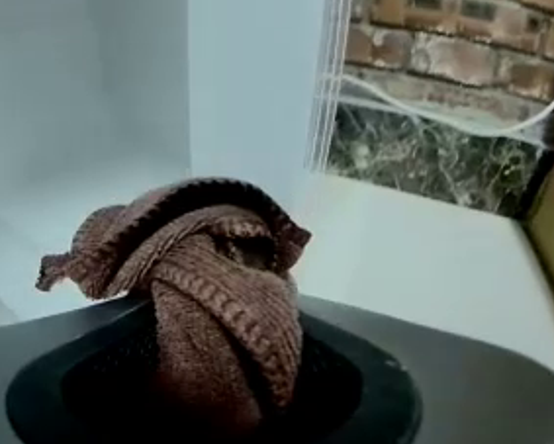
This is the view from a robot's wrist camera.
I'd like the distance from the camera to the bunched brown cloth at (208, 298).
8.3 cm

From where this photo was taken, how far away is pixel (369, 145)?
43.0 cm

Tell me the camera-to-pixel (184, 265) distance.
8.9 cm

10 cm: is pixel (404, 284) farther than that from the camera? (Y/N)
Y

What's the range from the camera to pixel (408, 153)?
41.9 cm

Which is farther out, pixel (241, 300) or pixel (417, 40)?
pixel (417, 40)

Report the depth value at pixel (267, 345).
8.3 cm

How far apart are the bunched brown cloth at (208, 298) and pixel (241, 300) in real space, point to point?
0.9 cm

